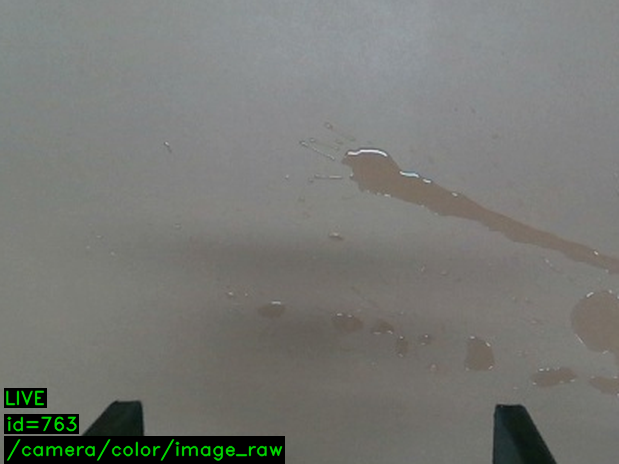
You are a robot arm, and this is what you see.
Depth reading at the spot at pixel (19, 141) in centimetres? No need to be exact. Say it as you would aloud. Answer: fifty-eight centimetres
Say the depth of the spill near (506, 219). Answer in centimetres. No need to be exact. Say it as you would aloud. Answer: fifty-six centimetres
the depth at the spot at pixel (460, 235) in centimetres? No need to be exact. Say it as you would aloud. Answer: fifty-six centimetres
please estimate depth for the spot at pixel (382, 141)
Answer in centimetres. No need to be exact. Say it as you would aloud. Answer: fifty-five centimetres
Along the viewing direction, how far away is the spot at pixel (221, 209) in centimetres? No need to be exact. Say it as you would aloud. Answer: fifty-eight centimetres
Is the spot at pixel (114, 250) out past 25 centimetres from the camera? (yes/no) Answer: yes
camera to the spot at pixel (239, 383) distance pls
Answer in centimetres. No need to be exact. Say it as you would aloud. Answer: sixty-one centimetres
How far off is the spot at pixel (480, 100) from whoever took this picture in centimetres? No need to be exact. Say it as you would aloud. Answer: fifty-four centimetres
